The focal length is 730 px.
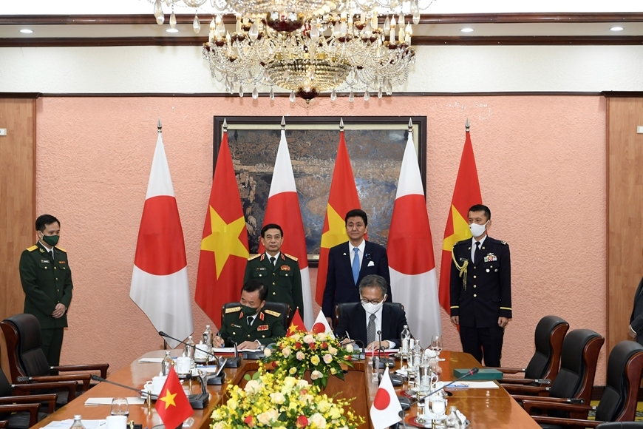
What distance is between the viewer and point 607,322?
621 centimetres

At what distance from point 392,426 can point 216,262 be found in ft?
11.8

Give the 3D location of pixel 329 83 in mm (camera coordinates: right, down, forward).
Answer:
(40, -676, 3768)

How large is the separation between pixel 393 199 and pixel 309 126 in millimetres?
968

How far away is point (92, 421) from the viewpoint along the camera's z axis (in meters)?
2.86

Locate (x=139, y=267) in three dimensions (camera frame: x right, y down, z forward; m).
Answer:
(-1.52, 0.44, 6.07)

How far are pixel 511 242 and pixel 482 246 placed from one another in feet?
3.07

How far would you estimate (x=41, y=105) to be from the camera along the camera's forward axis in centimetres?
639

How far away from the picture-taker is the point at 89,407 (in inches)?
123

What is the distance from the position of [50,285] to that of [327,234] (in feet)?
7.33

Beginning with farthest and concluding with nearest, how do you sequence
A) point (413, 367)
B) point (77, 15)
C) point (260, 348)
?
point (77, 15) → point (260, 348) → point (413, 367)

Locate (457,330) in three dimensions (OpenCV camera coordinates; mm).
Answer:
(1187, 1012, 6359)

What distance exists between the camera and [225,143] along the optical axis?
20.2 feet

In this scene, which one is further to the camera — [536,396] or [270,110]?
[270,110]

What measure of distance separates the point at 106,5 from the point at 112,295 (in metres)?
2.46

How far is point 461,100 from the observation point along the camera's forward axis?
632 centimetres

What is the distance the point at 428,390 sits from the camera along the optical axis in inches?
132

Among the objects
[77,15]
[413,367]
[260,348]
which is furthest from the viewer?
[77,15]

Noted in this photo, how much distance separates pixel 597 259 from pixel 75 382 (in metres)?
4.39

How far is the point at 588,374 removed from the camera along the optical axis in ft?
12.1

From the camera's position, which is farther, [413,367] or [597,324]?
[597,324]

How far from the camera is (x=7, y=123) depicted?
6324mm

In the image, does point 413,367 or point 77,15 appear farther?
point 77,15
